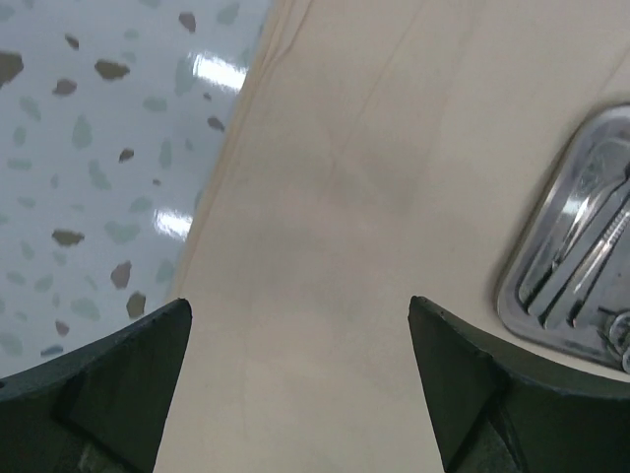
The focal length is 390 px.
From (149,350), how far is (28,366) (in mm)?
227

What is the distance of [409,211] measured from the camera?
24.6 centimetres

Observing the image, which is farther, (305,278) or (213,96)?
(305,278)

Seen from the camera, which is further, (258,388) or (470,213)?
(258,388)

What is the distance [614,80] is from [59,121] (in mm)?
330

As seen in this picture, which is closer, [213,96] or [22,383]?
[22,383]

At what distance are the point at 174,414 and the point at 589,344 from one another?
307 mm

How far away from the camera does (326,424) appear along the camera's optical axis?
289 millimetres

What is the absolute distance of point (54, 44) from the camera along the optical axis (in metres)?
0.211

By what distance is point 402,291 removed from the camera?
260 mm

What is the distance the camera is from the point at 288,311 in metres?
0.262

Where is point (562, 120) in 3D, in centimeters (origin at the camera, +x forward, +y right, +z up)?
(23.2, 14.8, 7.3)

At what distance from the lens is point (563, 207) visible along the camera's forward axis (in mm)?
246

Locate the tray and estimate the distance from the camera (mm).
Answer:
[551, 296], 263 mm

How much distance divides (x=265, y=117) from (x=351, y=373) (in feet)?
0.607

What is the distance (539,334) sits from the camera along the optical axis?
272mm

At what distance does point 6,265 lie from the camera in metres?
0.244

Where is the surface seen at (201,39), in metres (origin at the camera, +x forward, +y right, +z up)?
(0.214, -0.067, 0.112)
